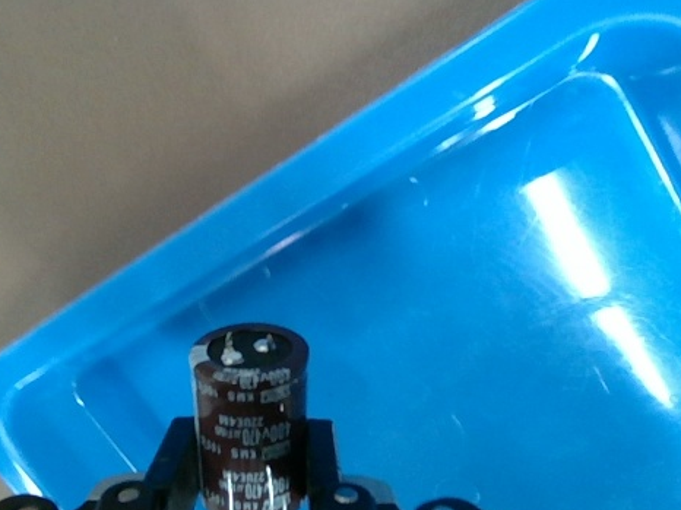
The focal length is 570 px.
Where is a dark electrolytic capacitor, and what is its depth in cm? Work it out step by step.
Pixel: (247, 367)
Edge pixels: (198, 427), (306, 427)
Size in pixels = 306 − 198 = 108 px
True size ≈ 2.7 cm
Depth = focal length × true size ÷ size in pixels = 570 × 2.7 ÷ 108 = 14.2 cm
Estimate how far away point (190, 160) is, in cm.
18.6
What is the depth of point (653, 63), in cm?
14.0
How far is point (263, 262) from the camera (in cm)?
19.0
